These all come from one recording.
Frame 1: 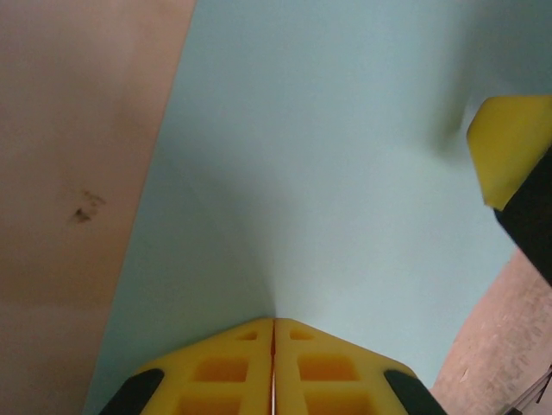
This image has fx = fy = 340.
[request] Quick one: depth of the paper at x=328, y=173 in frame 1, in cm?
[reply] I'd say 8.9 cm.
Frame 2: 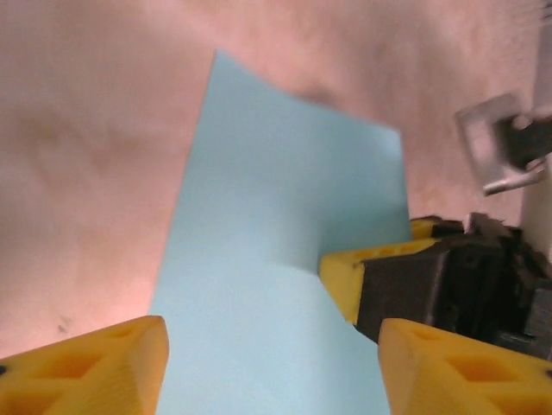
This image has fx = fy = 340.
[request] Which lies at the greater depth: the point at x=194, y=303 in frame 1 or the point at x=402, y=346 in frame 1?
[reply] It would be the point at x=402, y=346 in frame 1.
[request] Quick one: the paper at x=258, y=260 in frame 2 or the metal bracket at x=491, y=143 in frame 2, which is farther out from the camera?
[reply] The paper lies farther out.
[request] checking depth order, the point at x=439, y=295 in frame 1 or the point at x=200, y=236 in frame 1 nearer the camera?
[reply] I'd say the point at x=200, y=236 in frame 1.
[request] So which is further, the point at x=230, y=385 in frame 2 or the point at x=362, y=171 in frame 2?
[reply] The point at x=362, y=171 in frame 2 is deeper.
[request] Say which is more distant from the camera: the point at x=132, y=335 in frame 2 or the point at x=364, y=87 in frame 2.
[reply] That would be the point at x=364, y=87 in frame 2.
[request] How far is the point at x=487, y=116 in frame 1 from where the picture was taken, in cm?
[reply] I'd estimate 10.5 cm.
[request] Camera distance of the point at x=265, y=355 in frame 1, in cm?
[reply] Around 7.0 cm.
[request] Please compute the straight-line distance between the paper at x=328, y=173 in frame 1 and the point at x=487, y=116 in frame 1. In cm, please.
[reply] The distance is about 5.9 cm.
